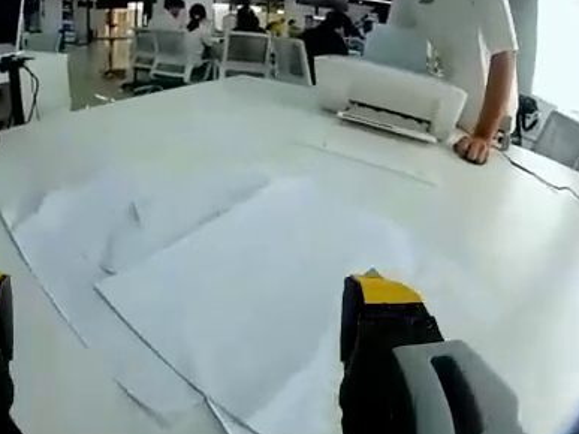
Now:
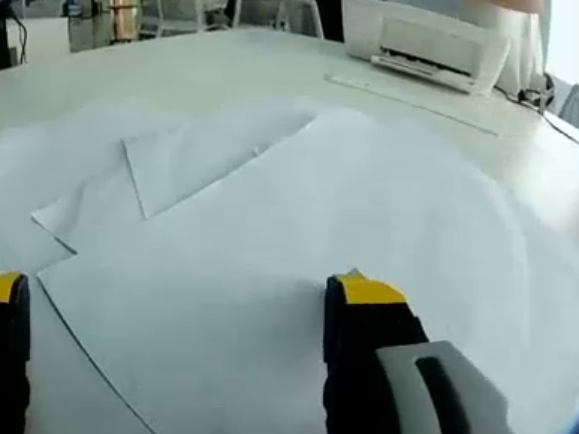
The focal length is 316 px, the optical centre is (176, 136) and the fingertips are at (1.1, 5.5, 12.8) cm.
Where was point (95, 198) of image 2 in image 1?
[120, 245]
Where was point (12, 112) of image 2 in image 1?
[42, 170]
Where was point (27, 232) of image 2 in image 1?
[81, 262]
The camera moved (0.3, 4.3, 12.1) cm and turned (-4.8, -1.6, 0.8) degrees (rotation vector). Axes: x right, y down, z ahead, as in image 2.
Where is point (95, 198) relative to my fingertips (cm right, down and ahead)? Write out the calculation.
Match in image 1: (120, 245)
Lens distortion: small
Without the rotation = (120, 245) rotated by (4.8, 1.6, -0.8) degrees = (132, 216)
Disparity in x = 132 - 95 = 37 px
Pixels from centre = 132 - 176 = -44 px
Depth = (focal length · move right - pixels from centre · move ahead) / disparity = (316 · 0.3 - (-44) · 12.1) / 37 = (94.8 - (-532.4)) / 37 = 627.2 / 37 = 17.0 cm
Right of the camera ≈ -4.5 cm
Down from the camera ≈ 3.4 cm
From the fingertips = (right, down, depth) - fingertips = (-4.5, 3.4, 17.0) - (1.1, 5.5, 12.8) = (-5.6, -2.1, 4.2) cm
If I closed now, would that point be between the fingertips? no
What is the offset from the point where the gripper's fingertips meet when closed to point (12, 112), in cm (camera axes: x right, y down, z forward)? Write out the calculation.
Match in image 1: (42, 170)
Lens distortion: too large to triangulate
Estimated depth ≈ 29.3 cm
Right of the camera ≈ -16.8 cm
Down from the camera ≈ -2.5 cm
From the fingertips = (right, down, depth) - fingertips = (-16.8, -2.5, 29.3) - (1.1, 5.5, 12.8) = (-17.9, -8.0, 16.5) cm
If I closed now, would that point be between the fingertips? no
